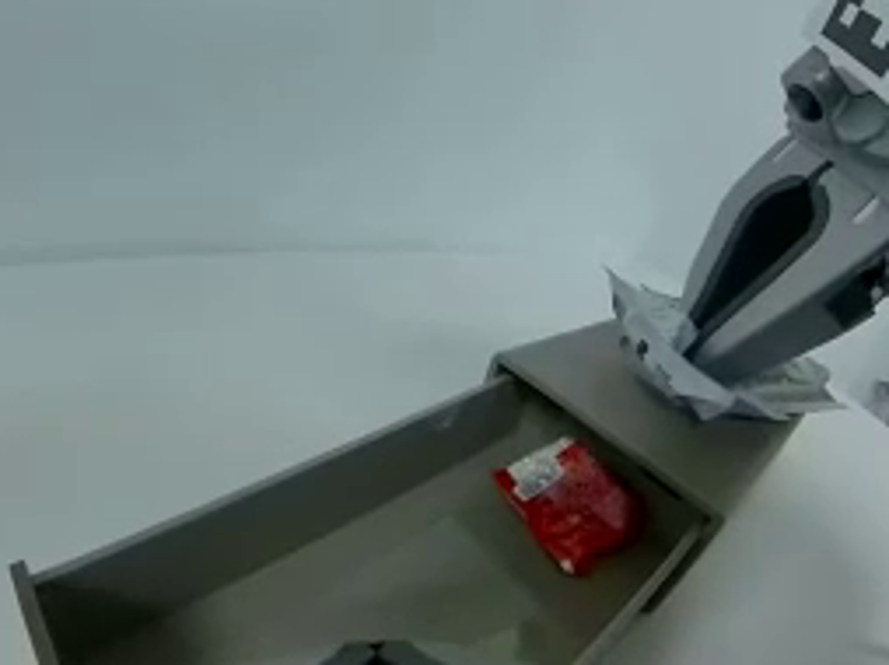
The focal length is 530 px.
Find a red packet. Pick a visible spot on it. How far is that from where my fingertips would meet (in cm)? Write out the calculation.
Where the fingertips would meet: pixel (408, 632), depth: about 11.0 cm
Red packet: pixel (575, 505), depth: about 22.7 cm
Ahead = object depth - fingertip depth = 22.7 - 11.0 = 11.7 cm
Right of the fingertips: about 8.4 cm
Down from the fingertips: about -0.1 cm
Straight-line distance = sqrt(ahead^2 + right^2 + down^2) = sqrt(11.7^2 + 8.4^2 + (-0.1)^2) = 14.4 cm
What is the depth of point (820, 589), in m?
0.232
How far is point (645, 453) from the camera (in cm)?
19.4
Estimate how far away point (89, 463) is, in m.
0.235
